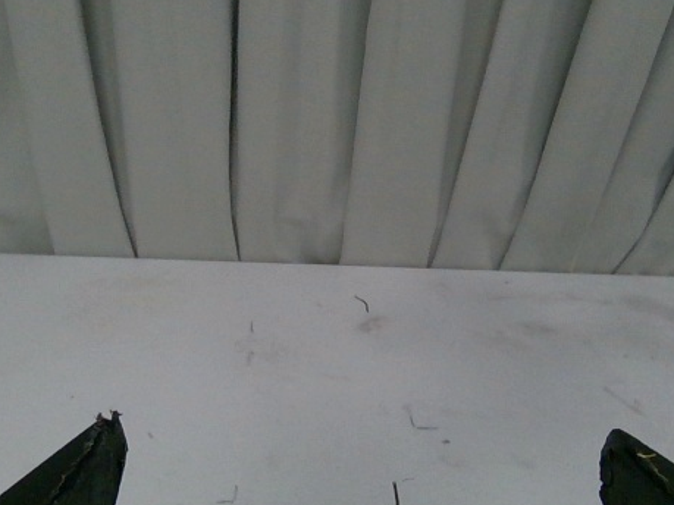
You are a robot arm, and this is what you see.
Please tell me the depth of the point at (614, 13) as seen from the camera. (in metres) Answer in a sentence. It's about 0.555 metres away.
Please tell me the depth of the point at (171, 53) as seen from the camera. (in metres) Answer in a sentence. It's about 0.555 metres away.
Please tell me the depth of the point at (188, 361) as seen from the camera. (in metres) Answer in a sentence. It's about 0.526 metres away.
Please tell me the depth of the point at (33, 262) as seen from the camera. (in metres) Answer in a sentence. It's about 0.669 metres away.
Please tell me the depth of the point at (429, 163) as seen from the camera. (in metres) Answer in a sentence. It's about 0.630 metres away.
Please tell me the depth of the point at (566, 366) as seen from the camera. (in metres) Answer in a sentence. It's about 0.562 metres away.
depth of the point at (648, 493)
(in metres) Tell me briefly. Roughly 0.087 metres.
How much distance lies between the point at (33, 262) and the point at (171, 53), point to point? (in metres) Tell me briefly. Around 0.304 metres.
